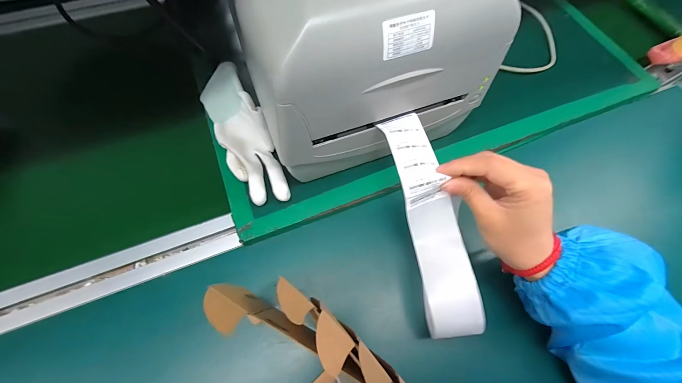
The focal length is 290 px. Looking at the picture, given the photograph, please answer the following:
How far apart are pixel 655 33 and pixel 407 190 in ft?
1.88

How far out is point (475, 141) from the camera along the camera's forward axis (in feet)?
1.22

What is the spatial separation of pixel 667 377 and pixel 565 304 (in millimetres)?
85

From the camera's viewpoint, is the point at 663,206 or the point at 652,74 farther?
the point at 663,206

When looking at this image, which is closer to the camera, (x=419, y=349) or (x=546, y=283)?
(x=546, y=283)

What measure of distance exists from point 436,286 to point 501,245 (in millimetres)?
65

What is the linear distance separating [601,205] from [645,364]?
0.47 m

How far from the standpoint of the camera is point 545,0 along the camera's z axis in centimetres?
46.8

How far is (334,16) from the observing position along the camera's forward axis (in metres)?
0.18

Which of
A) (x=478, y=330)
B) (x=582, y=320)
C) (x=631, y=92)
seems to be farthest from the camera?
(x=631, y=92)

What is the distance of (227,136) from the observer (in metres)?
0.33

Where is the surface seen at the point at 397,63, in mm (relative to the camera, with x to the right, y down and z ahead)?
(44, -100, 224)

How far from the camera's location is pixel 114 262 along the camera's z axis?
0.30 metres

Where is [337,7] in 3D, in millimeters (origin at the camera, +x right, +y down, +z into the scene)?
(-2, -119, 184)

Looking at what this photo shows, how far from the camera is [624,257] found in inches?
8.38

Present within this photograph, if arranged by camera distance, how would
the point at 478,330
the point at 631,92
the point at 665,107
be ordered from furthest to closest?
the point at 665,107
the point at 631,92
the point at 478,330

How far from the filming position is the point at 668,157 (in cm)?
46.6

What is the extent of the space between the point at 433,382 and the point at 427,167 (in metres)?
0.21

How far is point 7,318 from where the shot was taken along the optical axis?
0.913 ft

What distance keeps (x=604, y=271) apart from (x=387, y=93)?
21.3cm

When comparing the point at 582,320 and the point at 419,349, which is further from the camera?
the point at 419,349

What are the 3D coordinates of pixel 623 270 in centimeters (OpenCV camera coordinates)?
(20.4, 5.7, 20.7)

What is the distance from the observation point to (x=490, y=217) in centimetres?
23.4
